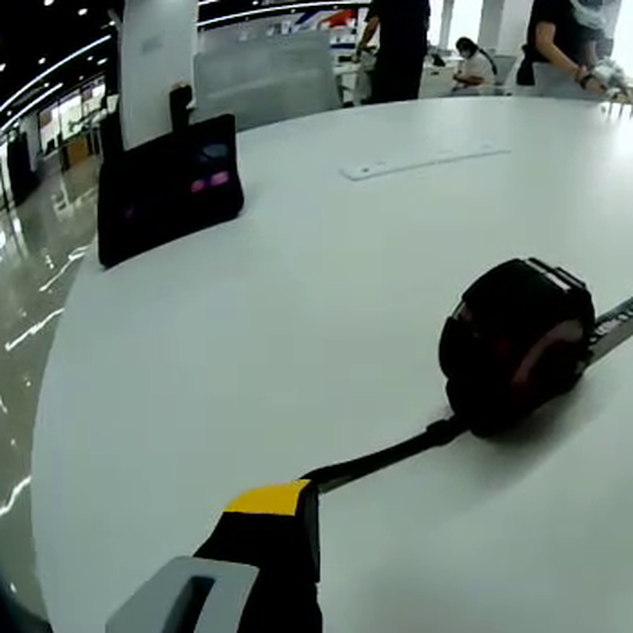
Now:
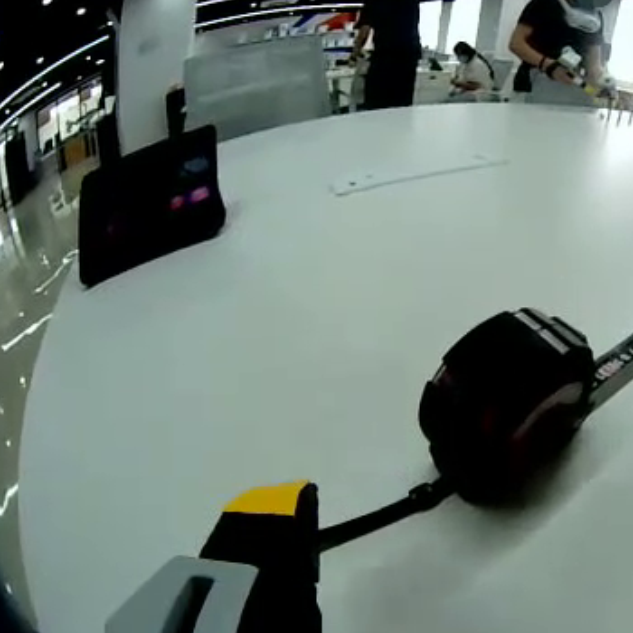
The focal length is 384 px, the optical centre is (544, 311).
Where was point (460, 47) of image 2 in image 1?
[462, 43]
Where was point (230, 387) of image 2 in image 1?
[255, 346]
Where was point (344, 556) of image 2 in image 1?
[359, 494]
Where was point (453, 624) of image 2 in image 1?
[463, 551]
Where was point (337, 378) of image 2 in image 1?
[358, 335]
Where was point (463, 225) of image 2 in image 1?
[472, 206]
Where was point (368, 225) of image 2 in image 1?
[382, 206]
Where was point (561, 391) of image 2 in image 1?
[564, 325]
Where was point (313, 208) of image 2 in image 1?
[329, 192]
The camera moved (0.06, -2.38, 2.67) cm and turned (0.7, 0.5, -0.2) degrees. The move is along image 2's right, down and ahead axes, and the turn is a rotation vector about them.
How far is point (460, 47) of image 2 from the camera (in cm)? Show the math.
In image 1: (462, 43)
Lens distortion: too large to triangulate
Estimated depth: about 280.0 cm
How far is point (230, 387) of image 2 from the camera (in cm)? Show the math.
In image 1: (255, 346)
Lens distortion: too large to triangulate
Estimated depth: about 19.1 cm
